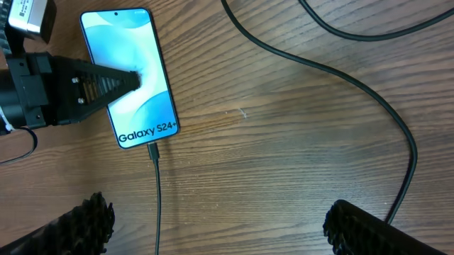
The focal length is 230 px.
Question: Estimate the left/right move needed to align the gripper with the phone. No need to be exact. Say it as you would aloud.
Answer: left twelve centimetres

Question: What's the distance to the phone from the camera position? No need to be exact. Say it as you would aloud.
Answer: twenty-six centimetres

